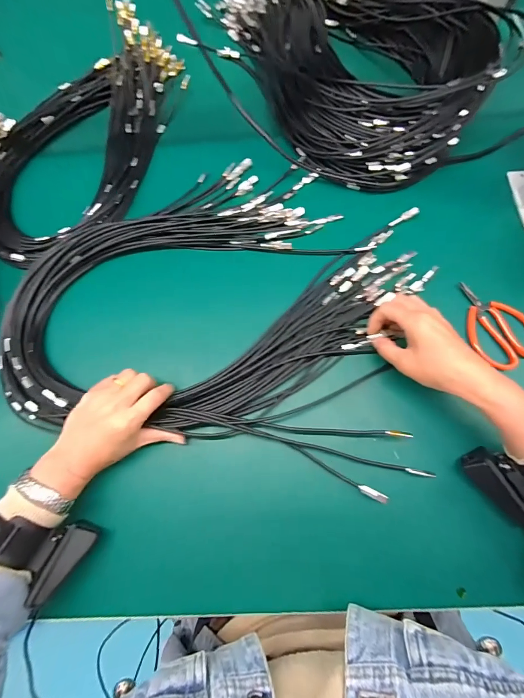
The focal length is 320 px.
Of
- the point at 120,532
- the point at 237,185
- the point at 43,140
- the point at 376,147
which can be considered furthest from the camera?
the point at 43,140

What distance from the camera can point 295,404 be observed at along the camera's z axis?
380 mm

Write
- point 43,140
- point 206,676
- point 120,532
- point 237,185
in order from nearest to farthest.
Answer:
point 206,676
point 120,532
point 237,185
point 43,140

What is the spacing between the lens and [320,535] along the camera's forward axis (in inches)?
15.86

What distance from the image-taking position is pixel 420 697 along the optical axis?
20.9 centimetres

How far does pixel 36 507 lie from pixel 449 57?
2.521 ft

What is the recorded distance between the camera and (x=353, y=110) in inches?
15.96

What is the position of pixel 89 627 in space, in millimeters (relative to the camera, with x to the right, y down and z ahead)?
(-269, 431, 509)

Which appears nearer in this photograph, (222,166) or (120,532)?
(120,532)

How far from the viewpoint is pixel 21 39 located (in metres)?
0.600

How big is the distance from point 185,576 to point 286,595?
12.1 cm

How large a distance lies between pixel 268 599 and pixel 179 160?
0.618 meters

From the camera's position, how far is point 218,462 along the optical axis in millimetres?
410

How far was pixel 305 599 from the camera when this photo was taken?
0.385 meters

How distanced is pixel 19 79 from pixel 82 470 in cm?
79.8

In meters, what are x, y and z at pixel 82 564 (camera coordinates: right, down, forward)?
(-0.186, 0.221, 0.335)

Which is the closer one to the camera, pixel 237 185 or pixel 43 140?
pixel 237 185

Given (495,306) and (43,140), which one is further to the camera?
(43,140)

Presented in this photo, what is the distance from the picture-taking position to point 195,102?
51.9cm

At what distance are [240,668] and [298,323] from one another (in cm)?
31.2

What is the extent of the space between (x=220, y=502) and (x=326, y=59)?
60.8cm

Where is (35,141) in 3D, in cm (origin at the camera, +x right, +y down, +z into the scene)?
(-38.0, -34.9, 51.1)

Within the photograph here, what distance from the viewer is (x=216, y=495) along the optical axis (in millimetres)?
404
